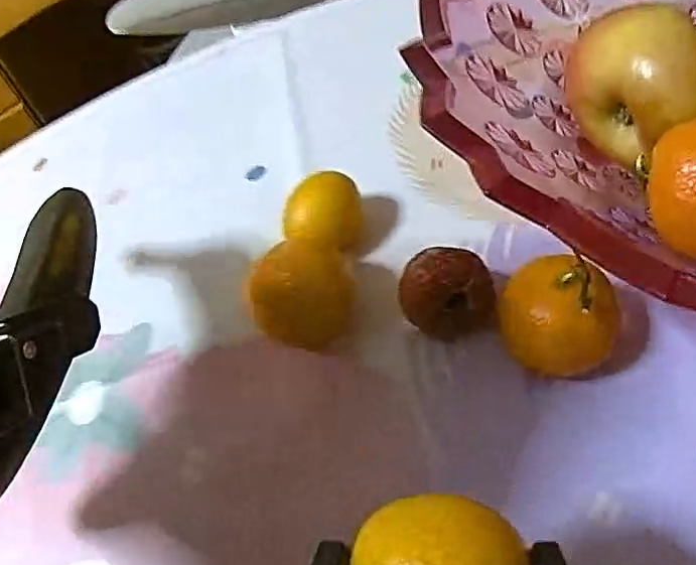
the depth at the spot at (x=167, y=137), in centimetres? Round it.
35 cm.

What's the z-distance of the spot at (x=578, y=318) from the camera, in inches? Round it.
7 in.

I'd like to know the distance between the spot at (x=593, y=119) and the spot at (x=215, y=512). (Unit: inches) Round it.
8 in.

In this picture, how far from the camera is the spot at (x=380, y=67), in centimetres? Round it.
33 cm.

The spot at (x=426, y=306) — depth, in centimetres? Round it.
20 cm.

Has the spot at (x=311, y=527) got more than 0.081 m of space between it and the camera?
Yes.

